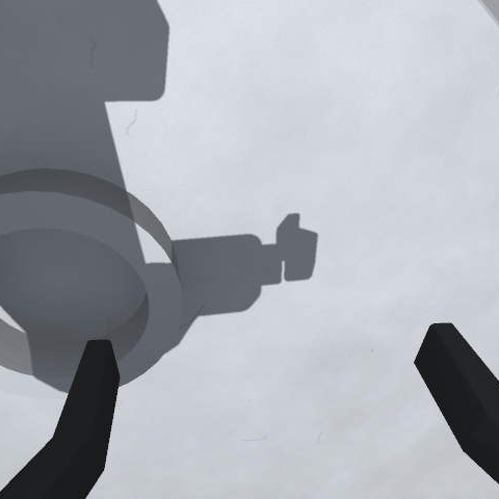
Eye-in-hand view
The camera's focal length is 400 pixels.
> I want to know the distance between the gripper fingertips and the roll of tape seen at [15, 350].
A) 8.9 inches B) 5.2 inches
B
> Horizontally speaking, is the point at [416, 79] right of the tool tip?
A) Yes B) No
A
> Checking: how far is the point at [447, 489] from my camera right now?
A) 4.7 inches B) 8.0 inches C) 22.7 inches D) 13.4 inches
D
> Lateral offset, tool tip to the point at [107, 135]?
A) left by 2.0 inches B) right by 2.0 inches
A
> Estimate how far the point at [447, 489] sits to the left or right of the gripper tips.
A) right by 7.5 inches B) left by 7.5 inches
A
